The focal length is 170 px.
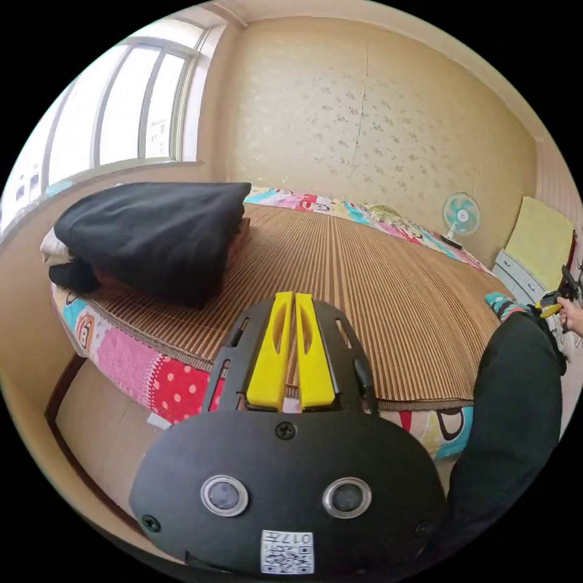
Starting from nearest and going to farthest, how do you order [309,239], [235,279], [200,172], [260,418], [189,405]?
[260,418]
[189,405]
[235,279]
[309,239]
[200,172]

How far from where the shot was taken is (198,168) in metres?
1.391

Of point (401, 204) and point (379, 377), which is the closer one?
point (379, 377)

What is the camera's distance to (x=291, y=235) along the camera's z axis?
1.982 feet

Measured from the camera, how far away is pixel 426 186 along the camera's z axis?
1.251 metres

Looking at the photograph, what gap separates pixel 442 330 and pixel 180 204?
0.662 m

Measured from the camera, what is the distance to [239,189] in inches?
14.91

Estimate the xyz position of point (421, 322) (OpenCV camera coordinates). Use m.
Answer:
(0.303, 0.059, 0.336)

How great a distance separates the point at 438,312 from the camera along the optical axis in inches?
14.99

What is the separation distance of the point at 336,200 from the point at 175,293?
174.0cm

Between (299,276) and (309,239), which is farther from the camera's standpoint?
(309,239)

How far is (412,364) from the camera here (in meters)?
0.247

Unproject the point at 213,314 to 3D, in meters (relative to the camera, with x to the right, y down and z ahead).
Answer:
(-0.138, 0.029, 0.278)

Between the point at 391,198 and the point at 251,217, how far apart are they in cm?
158.5

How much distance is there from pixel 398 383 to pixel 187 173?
2184 mm

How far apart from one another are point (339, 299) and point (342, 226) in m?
0.617

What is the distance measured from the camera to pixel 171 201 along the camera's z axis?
0.277 metres

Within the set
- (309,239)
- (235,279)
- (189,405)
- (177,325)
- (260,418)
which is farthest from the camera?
(309,239)

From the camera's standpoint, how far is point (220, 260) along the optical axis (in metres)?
0.211

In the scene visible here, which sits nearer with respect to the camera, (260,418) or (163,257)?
(260,418)

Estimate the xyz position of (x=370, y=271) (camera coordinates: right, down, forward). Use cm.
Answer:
(23.2, -8.0, 48.4)

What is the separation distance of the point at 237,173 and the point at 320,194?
1.013 m

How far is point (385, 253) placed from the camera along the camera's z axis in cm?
63.3
